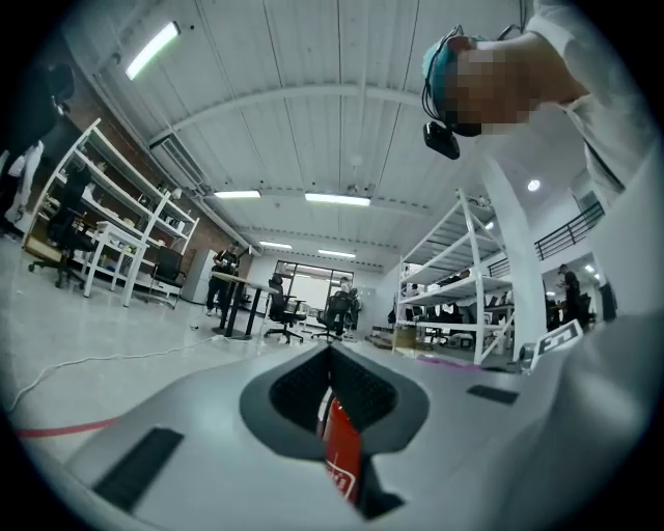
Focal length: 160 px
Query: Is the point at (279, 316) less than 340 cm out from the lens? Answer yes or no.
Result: Yes.
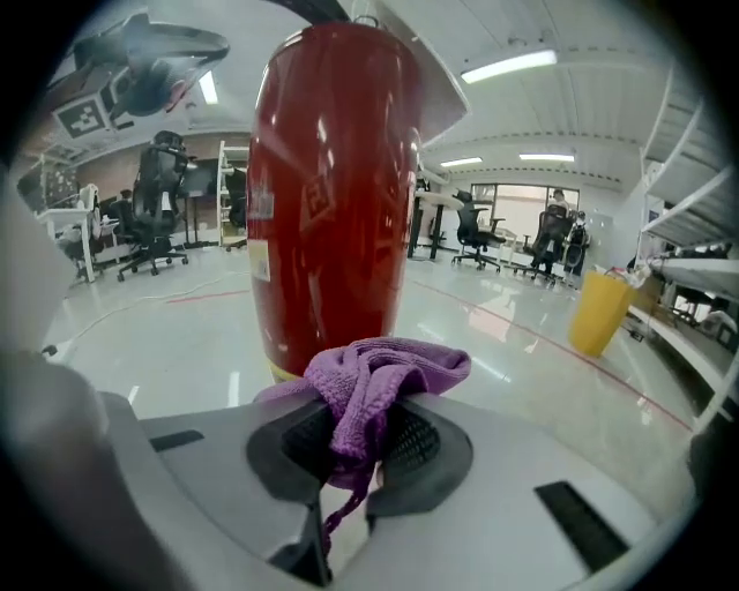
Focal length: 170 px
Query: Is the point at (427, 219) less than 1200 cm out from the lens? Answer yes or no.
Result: Yes.
